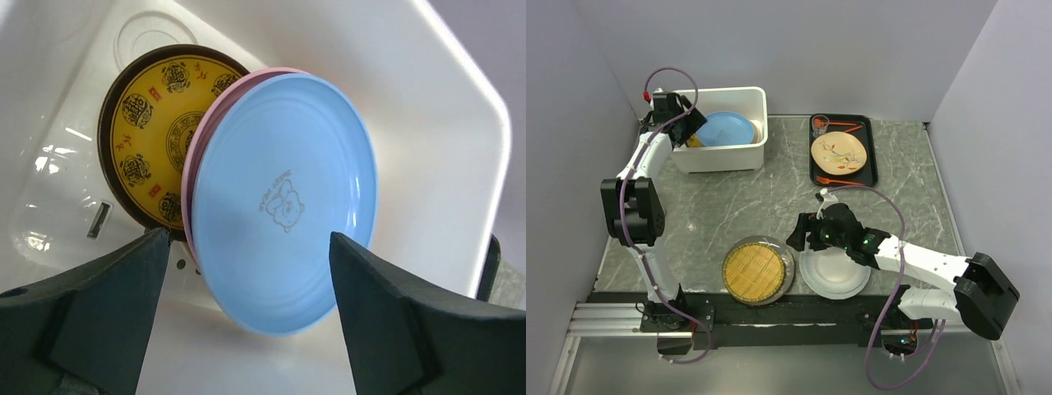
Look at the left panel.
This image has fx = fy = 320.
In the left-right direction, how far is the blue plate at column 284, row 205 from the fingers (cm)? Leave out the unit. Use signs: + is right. 2.3
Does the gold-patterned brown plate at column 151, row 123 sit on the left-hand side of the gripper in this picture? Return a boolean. True
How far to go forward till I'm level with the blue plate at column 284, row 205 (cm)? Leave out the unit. 7.7
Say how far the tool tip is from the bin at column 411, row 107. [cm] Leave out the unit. 23.7
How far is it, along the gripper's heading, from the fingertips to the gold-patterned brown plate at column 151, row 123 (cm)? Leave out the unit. 11.7
